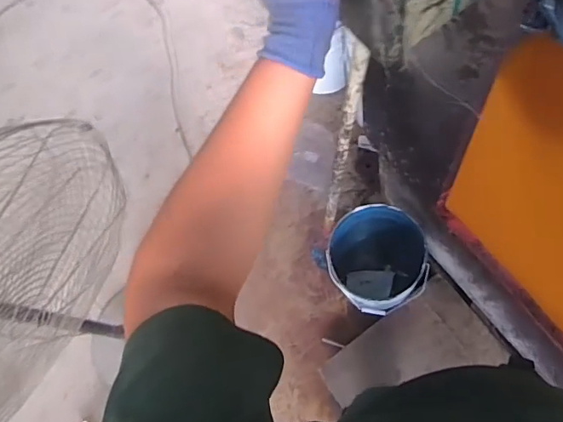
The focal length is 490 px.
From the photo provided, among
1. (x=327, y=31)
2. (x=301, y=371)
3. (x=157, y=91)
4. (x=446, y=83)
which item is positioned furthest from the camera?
(x=157, y=91)

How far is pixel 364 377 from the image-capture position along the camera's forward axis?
151.1 centimetres

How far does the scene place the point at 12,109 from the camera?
2.16m

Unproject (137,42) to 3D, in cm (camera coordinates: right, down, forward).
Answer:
(-60.0, -72.4, 224.7)

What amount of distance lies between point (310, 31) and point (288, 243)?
140.1 cm

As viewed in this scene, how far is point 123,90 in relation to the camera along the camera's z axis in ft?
7.16

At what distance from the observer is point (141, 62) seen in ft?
7.27

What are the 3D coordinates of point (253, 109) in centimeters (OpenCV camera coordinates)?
(-2.2, -8.9, 44.2)

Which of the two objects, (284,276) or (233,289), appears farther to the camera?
(284,276)

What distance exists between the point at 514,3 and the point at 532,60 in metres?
1.27

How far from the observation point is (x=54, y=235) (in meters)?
0.89

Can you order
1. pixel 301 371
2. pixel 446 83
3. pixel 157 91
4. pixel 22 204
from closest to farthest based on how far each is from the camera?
pixel 446 83 → pixel 22 204 → pixel 301 371 → pixel 157 91

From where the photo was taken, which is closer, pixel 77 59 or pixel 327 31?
pixel 327 31

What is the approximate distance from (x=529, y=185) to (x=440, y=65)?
136.9cm

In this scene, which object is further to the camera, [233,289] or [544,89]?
[544,89]

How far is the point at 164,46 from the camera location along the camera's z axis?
2.22 metres

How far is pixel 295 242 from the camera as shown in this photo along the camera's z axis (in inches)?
71.05

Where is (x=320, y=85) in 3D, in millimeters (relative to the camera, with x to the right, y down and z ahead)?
(152, -462, 1810)

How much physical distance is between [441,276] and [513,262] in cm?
61.4

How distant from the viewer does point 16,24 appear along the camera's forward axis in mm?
2346

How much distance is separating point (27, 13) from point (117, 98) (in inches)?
23.62

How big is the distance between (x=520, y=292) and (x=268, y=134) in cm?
93.6

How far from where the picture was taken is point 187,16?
2223 millimetres
